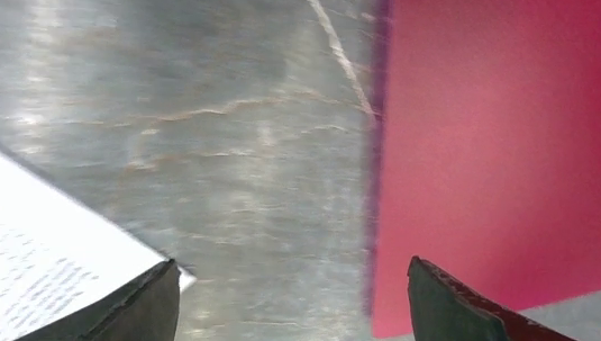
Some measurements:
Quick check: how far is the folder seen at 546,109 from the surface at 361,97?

Straight line: 10.2 cm.

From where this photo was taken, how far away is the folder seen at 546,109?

25.1 cm or so.

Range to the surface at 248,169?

Around 22.8 cm.

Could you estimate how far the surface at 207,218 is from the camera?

Close to 23.5 cm.

